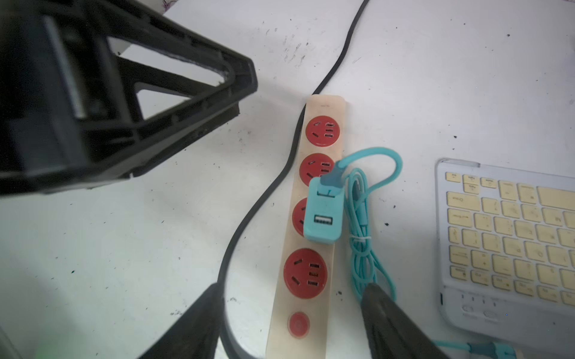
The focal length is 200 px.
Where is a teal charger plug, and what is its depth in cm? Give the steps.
Location: (324, 207)
Opposite edges: (305, 208), (343, 213)
Span in pixels = √((343 − 305)² + (213 − 208)²) = 38 px
True span ≈ 2.6 cm
Distance = focal length × true span / span in pixels = 200 × 2.6 / 38 = 13.7 cm
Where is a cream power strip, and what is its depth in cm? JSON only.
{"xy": [298, 325], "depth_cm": 15.9}
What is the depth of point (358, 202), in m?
0.20
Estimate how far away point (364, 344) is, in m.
0.18
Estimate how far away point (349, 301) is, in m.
0.19
